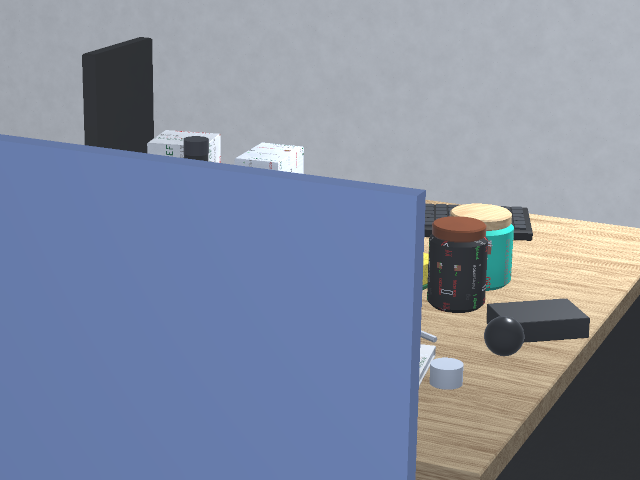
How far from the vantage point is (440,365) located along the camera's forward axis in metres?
1.711

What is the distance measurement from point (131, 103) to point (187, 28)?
6.006 ft

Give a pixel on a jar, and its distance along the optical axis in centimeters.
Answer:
(457,264), 191.6 centimeters

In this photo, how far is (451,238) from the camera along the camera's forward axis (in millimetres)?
1911

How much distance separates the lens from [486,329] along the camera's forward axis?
1795 mm

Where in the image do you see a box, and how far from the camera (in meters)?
(544,319), 1.848 meters

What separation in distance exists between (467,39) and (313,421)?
13.515 feet

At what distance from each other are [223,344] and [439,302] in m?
0.672

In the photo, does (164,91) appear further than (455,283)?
Yes

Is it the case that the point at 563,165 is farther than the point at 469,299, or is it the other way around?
the point at 563,165

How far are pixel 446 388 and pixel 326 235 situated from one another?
51.2cm

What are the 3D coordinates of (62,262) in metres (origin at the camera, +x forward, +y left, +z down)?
(1.356, 0.226, 0.020)

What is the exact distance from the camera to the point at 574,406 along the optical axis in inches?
153.20

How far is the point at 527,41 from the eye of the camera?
520.2 centimetres

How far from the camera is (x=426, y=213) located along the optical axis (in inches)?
90.67

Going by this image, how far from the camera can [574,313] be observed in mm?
1870

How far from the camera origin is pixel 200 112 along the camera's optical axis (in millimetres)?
5840

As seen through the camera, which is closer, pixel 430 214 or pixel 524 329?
pixel 524 329

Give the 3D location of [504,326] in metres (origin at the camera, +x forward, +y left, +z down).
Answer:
(1.781, -0.212, 0.100)
